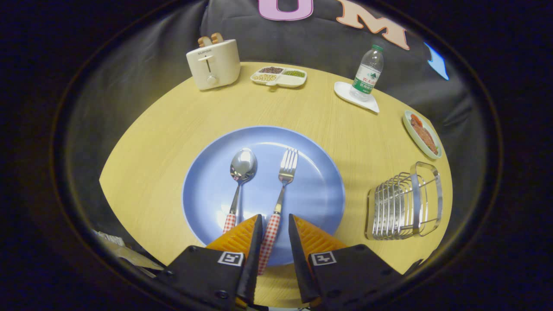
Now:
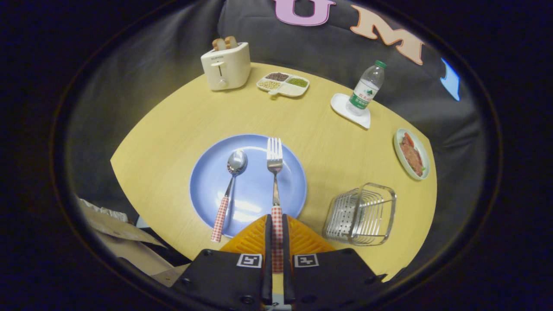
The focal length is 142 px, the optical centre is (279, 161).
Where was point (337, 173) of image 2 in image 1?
[365, 162]
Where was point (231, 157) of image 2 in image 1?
[236, 159]
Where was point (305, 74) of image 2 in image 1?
[299, 67]
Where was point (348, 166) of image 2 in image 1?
[373, 152]
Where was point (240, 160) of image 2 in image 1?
[247, 162]
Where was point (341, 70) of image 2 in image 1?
[334, 60]
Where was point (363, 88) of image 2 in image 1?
[366, 72]
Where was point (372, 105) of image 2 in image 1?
[373, 91]
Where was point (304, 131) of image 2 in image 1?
[316, 120]
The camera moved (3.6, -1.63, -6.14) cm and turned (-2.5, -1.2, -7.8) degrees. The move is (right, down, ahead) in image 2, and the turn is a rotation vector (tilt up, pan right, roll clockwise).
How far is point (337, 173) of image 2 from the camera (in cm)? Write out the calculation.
Match in image 1: (365, 162)
Lens distortion: too large to triangulate
Depth ≈ 28.4 cm
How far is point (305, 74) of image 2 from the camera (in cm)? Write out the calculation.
Match in image 1: (299, 67)
Lens distortion: too large to triangulate
Depth ≈ 49.0 cm
